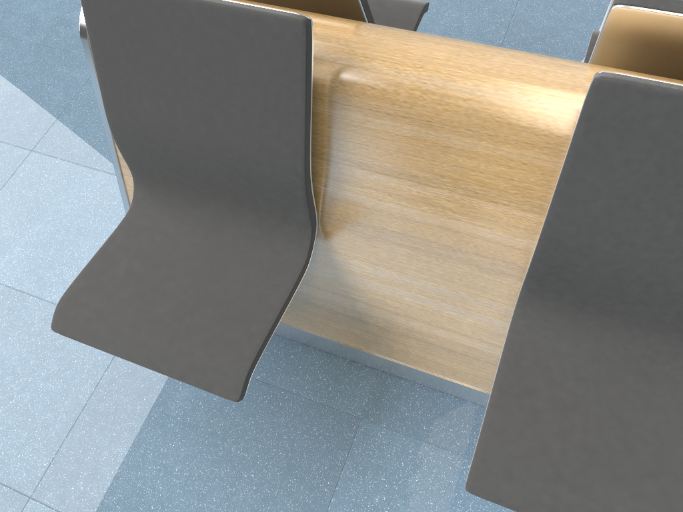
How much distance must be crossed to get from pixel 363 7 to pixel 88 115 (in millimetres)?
1394

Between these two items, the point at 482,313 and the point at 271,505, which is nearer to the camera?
the point at 482,313

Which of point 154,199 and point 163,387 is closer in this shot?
point 154,199

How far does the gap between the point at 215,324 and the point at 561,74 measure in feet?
2.78

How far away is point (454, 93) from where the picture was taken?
107 centimetres

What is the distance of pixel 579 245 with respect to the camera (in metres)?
1.06

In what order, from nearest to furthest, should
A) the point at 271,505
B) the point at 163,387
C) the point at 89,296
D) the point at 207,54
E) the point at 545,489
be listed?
the point at 545,489, the point at 207,54, the point at 89,296, the point at 271,505, the point at 163,387

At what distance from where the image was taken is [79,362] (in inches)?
67.6

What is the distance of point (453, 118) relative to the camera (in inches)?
42.7

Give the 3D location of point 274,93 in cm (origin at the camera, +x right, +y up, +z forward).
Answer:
(-13, 31, 112)

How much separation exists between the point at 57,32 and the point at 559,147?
7.45ft

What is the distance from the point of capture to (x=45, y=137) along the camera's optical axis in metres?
2.19

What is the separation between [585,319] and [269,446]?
33.5 inches

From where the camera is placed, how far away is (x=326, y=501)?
57.7 inches

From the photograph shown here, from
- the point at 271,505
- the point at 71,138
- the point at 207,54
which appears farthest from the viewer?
the point at 71,138

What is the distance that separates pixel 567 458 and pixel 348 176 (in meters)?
0.69

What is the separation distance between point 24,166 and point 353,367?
1.42 metres

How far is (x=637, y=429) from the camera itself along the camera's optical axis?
111 cm

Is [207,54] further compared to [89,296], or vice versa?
[89,296]

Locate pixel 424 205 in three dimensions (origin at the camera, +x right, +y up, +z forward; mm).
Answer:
(172, 106, 1227)

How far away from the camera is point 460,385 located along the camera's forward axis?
60.1 inches

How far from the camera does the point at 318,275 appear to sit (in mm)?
1485

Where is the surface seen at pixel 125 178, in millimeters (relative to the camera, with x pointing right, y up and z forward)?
(-564, 203, 1542)
